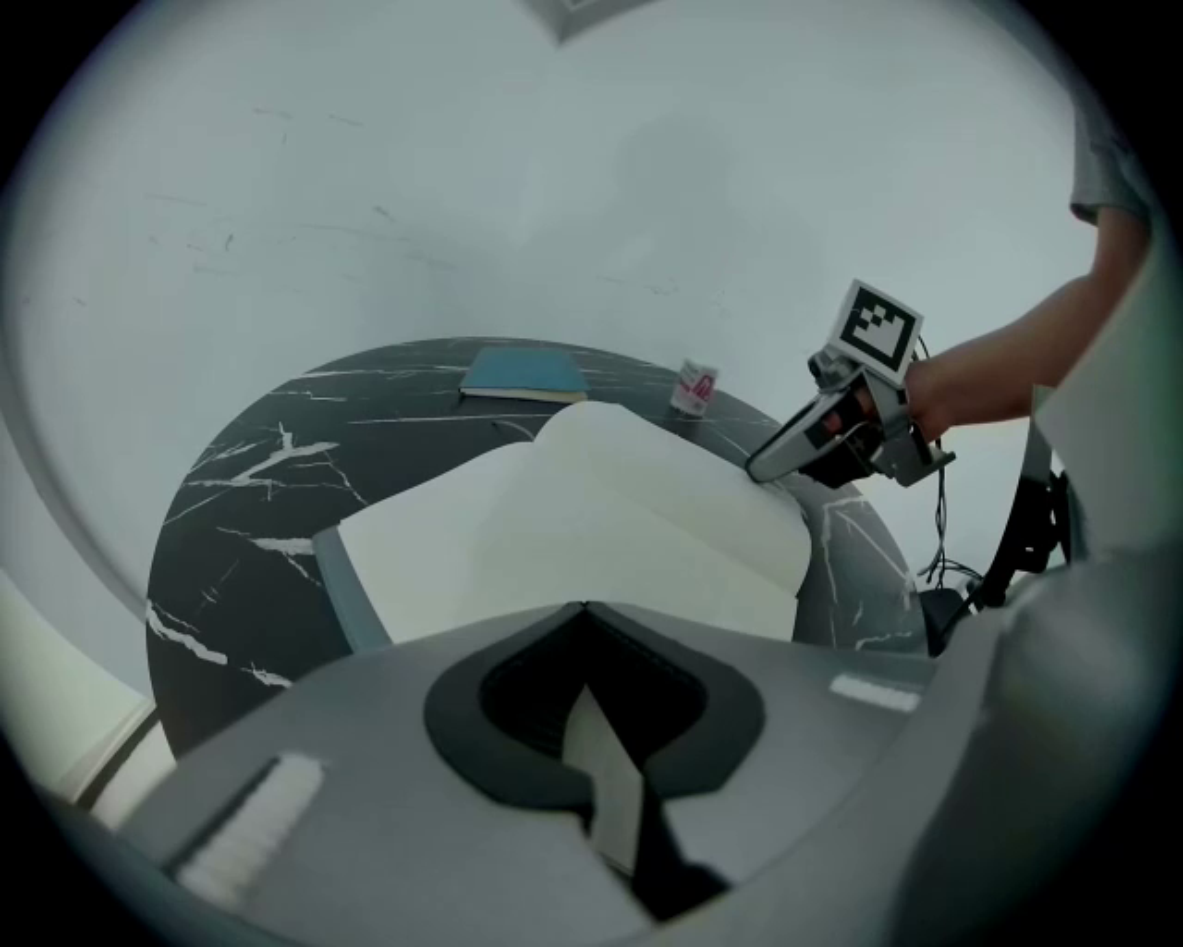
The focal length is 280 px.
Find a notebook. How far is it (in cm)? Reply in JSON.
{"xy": [610, 507], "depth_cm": 17.3}
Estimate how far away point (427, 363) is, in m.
0.373
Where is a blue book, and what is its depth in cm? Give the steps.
Location: (503, 372)
Endpoints: (469, 368), (584, 378)
Apparent size = √((584 - 469)² + (378 - 368)²) = 115 px
Real size ≈ 15.7 cm
Distance = focal length · real size / apparent size = 280 · 15.7 / 115 = 38.2 cm
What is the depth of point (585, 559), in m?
0.145
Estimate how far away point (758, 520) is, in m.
0.194
